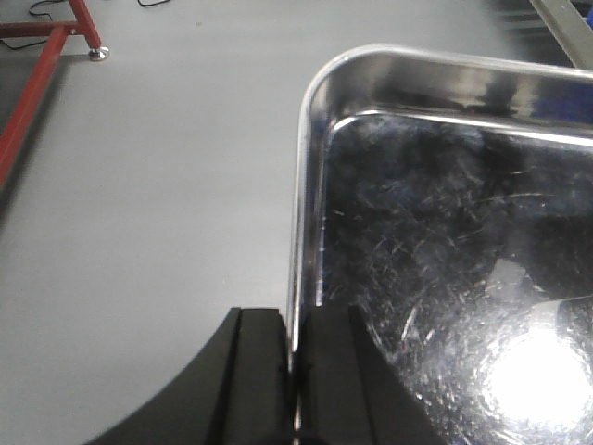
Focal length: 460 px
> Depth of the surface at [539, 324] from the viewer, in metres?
0.156
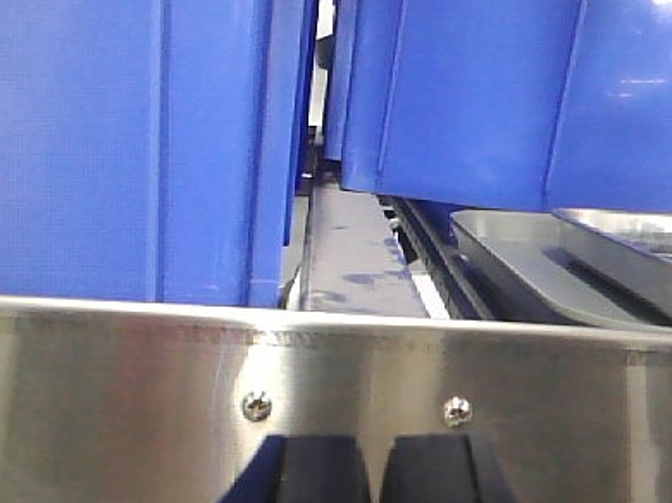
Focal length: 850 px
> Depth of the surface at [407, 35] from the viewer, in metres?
0.494
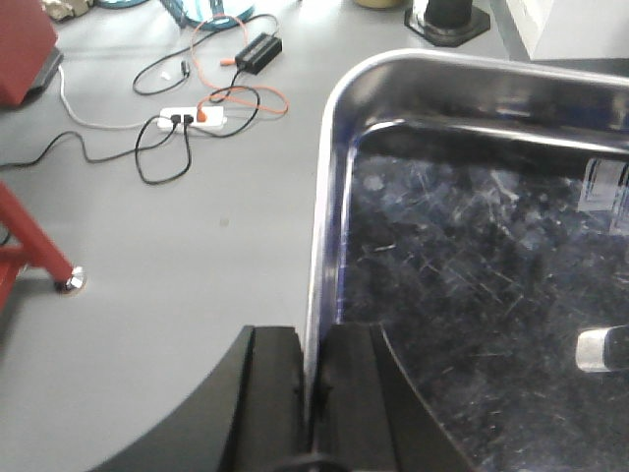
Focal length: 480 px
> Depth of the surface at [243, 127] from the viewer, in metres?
1.579
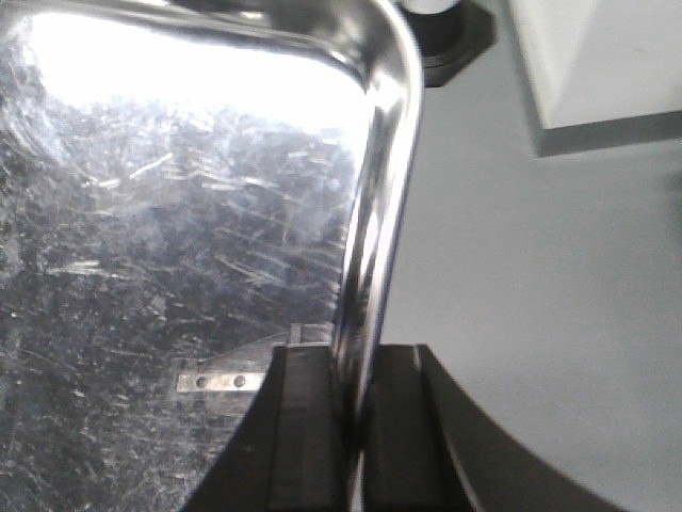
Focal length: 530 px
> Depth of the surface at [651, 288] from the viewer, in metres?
1.033
